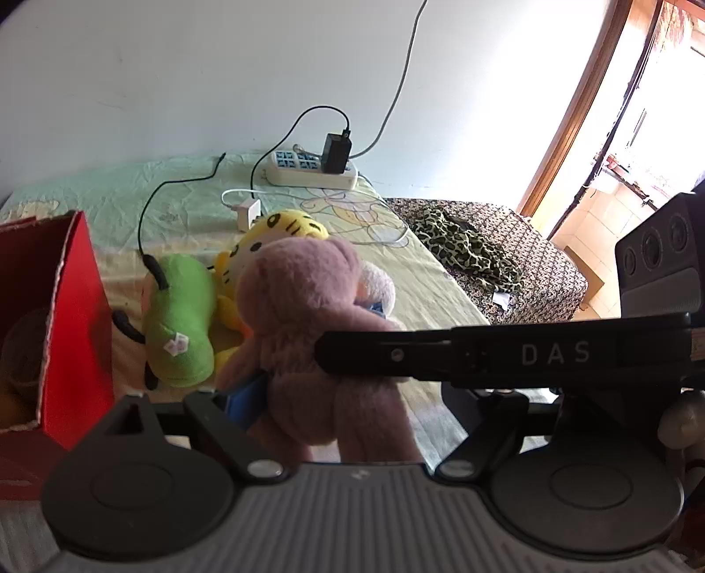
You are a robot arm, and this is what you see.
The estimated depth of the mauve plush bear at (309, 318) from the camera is 5.1 inches.
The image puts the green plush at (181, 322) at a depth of 8.4 inches.
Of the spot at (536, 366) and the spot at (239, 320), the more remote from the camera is the spot at (239, 320).
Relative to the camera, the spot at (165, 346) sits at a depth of 7.7 inches.
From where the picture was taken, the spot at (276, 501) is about 1.9 inches away.
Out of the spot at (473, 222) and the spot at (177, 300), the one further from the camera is the spot at (473, 222).
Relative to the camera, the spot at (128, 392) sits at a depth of 8.8 inches.
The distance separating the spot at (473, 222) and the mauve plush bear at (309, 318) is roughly 36.2 inches.
